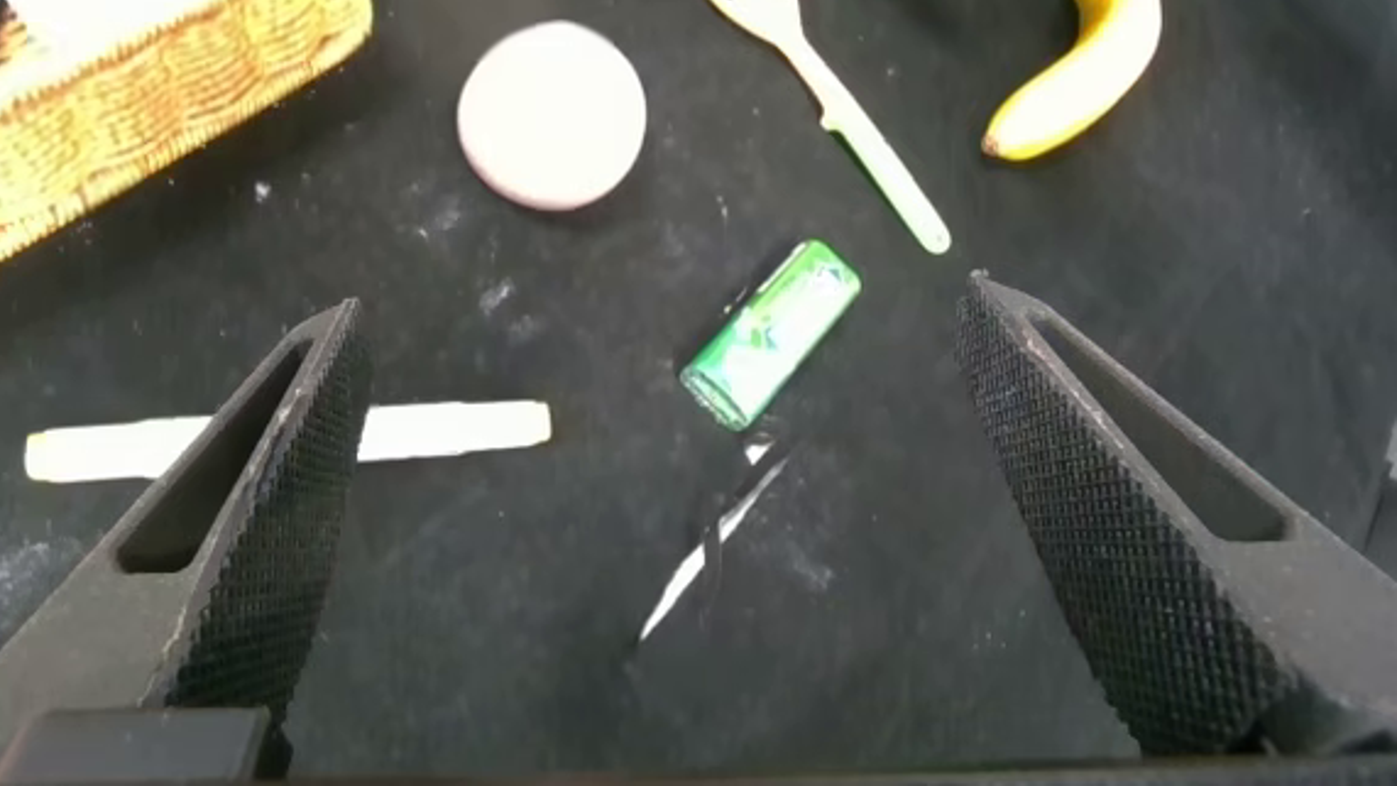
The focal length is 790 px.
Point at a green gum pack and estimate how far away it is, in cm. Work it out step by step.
Position in the image: (752, 356)
Edge pixels: (743, 306), (801, 358)
Apparent span = √((801 - 743)² + (358 - 306)²) = 78 px
Real span ≈ 2.9 cm
Depth = focal length · real span / apparent span = 790 · 2.9 / 78 = 29.4 cm
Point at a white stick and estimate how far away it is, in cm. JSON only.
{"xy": [89, 454], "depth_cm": 22.8}
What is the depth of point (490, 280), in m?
0.291
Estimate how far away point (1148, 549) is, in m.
0.080
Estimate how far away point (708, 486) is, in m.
0.289
